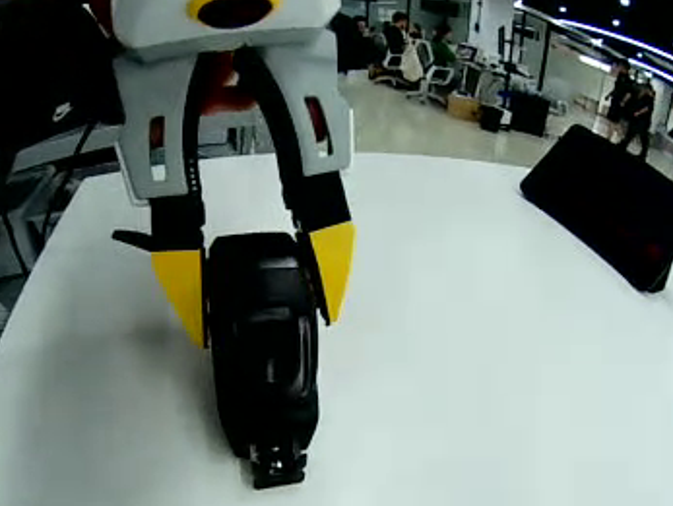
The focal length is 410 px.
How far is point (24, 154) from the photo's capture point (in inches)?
30.86

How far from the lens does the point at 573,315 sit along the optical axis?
304 millimetres

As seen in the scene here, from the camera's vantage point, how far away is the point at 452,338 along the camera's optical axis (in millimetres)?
259

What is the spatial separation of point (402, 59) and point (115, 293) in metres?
5.16

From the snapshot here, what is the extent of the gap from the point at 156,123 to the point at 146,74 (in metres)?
0.02

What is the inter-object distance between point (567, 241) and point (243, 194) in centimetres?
36.0

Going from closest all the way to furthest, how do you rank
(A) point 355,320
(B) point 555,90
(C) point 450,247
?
(A) point 355,320, (C) point 450,247, (B) point 555,90

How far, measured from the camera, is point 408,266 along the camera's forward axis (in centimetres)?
32.4

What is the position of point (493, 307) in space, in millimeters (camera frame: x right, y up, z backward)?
(119, -35, -294)

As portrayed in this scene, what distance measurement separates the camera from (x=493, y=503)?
0.16 meters

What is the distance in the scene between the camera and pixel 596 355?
265mm

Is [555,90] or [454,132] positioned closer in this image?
[454,132]

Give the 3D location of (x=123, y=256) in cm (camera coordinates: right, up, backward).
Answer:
(-16.9, 0.2, -30.1)

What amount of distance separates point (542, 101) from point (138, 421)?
5.22 m

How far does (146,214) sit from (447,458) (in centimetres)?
32.9

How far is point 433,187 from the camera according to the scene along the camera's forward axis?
479 millimetres

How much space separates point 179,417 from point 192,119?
142 mm

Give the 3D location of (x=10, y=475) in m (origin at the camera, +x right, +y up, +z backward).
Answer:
(-0.157, -0.104, -0.132)

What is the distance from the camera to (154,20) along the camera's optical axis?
0.11 meters

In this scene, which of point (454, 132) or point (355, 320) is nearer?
point (355, 320)

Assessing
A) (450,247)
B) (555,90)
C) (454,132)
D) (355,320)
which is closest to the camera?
(355,320)

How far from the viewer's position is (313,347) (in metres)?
0.16

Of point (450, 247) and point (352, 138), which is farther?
point (450, 247)
